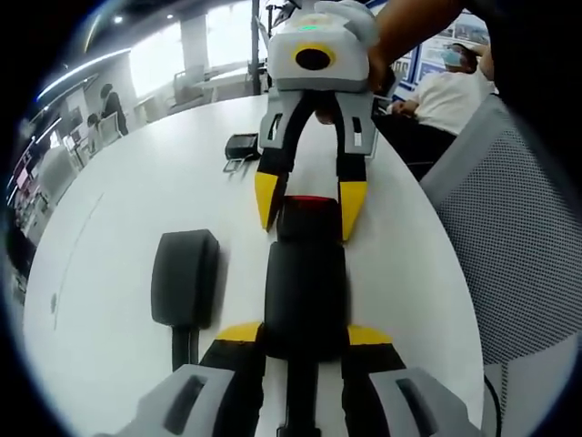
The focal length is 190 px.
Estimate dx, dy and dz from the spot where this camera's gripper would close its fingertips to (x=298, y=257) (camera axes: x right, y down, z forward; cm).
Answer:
(-0.4, -4.5, 0.3)

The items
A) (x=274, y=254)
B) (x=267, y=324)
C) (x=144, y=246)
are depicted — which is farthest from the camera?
(x=144, y=246)

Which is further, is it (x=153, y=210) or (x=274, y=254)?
(x=153, y=210)

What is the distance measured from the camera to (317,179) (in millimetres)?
219

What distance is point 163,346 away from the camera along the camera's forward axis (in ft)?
0.347

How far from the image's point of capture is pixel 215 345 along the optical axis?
7.8 centimetres

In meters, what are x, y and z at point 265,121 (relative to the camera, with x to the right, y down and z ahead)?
(-0.030, -0.103, 0.152)

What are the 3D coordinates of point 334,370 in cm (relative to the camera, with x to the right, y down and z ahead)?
(2.4, 9.1, 10.5)

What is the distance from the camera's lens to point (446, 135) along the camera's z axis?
1.940 feet

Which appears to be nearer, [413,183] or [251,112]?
[413,183]

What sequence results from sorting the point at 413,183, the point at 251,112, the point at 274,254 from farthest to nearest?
the point at 251,112, the point at 413,183, the point at 274,254

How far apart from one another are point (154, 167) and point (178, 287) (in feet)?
0.888

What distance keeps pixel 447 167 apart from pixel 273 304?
0.267 m

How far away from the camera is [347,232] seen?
5.93 inches

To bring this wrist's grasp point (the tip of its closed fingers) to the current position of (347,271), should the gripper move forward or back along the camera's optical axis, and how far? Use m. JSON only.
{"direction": "forward", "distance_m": 0.035}

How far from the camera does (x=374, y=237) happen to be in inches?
6.75

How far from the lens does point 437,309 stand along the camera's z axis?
0.126 metres

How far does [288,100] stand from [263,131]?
0.037m

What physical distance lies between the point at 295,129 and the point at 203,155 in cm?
18.2

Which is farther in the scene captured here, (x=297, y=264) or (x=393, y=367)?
(x=297, y=264)

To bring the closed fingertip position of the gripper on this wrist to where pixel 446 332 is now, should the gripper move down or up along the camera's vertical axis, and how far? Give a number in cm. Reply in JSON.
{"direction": "down", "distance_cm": 2.4}

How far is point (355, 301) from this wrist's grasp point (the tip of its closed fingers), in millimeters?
44

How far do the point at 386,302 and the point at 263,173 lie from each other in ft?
0.478

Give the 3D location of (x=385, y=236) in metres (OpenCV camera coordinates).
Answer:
(0.082, 0.001, 0.172)

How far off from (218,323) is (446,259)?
216 mm

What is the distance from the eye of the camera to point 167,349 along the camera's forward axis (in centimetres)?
10.5

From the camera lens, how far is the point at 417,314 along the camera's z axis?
12.6 centimetres
